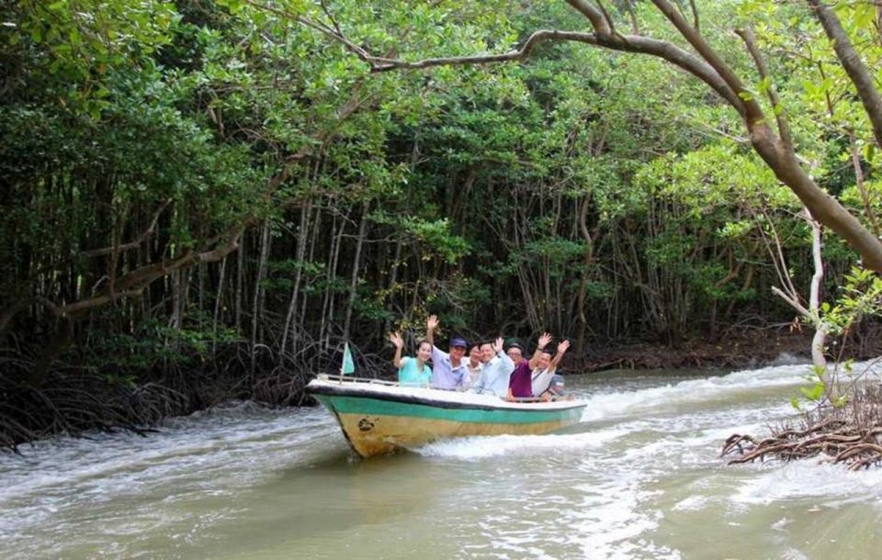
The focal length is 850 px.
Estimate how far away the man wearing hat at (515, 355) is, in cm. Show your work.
Edge pixels: (507, 340), (521, 362)
Real span: about 28.4 cm
Span in the image = sqrt((521 - 507)^2 + (362 - 340)^2) = 26 px
Depth = focal length * real span / span in the image = 850 * 28.4 / 26 = 928.5 cm
